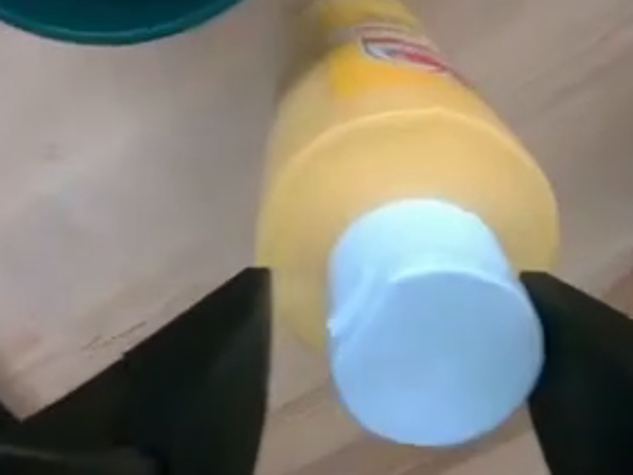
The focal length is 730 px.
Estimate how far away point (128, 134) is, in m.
0.24
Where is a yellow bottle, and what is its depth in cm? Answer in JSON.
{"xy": [393, 141], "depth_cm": 10.8}
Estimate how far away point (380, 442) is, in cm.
30.1
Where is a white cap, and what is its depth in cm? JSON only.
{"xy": [435, 326], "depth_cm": 8.7}
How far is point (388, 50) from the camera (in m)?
0.14
